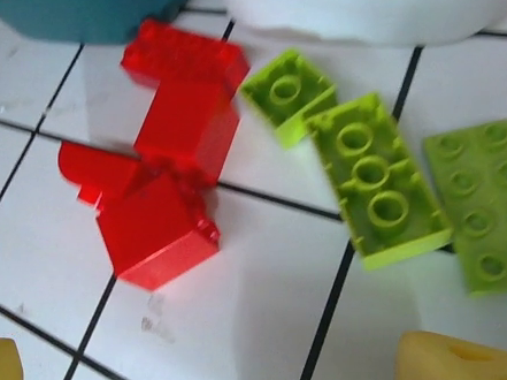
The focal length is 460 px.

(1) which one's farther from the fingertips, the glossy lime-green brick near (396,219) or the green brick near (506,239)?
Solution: green brick
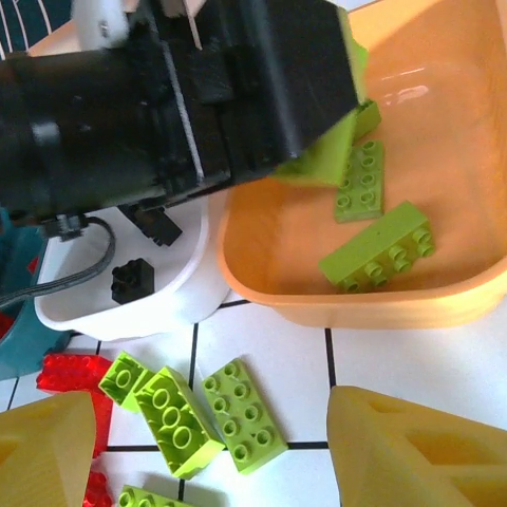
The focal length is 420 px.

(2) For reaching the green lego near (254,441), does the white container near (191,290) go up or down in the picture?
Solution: down
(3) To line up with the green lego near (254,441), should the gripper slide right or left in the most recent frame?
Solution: right
